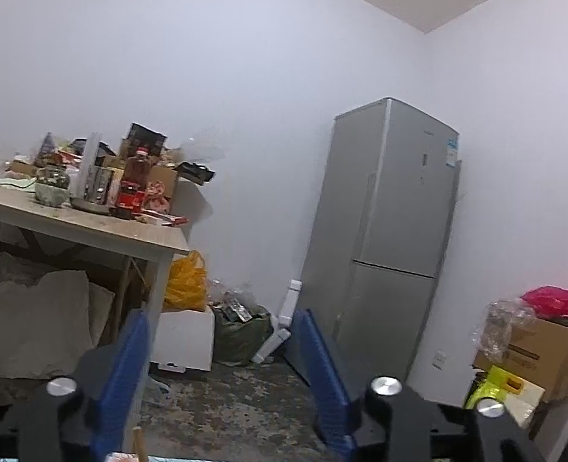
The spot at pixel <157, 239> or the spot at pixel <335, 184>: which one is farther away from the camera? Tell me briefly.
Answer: That would be the spot at pixel <335, 184>.
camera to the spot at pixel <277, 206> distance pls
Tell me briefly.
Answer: I'd estimate 7.7 feet.
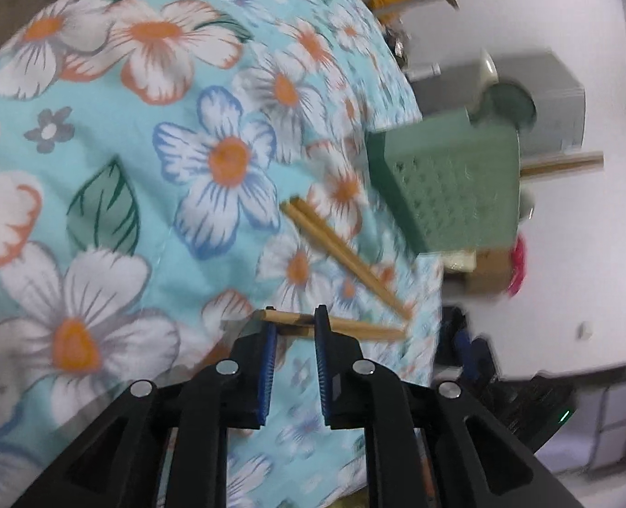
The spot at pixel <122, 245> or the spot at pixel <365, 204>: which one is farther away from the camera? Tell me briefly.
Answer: That would be the spot at pixel <365, 204>.
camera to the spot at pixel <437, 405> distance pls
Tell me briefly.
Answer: I'd estimate 0.2 feet.
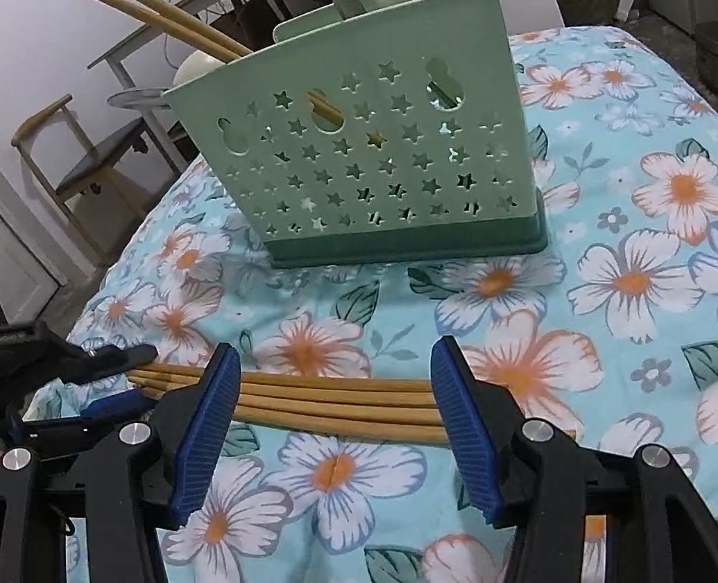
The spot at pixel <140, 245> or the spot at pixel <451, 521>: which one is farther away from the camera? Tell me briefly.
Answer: That would be the spot at pixel <140, 245>.
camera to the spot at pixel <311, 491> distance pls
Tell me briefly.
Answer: I'd estimate 0.6 feet.
